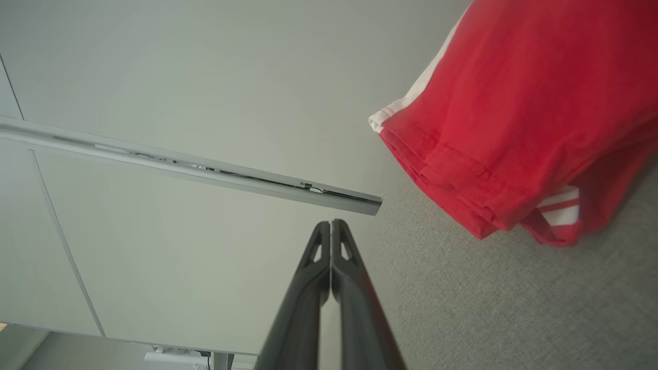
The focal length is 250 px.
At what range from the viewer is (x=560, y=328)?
0.142 meters

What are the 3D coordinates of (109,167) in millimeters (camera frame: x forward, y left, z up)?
(714, 629, 101)

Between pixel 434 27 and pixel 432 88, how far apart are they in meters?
0.489

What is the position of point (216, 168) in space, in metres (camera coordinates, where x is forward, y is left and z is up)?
(0.736, 0.324, 0.100)

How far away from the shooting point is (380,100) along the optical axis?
637mm

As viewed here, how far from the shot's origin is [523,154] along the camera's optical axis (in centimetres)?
12.5

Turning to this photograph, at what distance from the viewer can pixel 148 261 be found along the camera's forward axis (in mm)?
912

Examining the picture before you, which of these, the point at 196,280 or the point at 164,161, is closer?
the point at 164,161

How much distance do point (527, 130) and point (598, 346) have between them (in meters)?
0.119

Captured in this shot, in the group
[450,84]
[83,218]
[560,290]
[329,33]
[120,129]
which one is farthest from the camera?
[83,218]

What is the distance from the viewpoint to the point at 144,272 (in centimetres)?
94.3

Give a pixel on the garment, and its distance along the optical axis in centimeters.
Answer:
(513, 103), 13.2 centimeters

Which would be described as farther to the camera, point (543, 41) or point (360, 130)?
point (360, 130)

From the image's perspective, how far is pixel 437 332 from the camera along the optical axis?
0.776 feet

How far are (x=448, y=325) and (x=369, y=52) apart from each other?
0.578m

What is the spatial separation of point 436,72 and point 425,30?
18.62 inches

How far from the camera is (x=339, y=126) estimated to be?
67.5 centimetres

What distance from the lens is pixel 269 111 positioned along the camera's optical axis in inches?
25.57
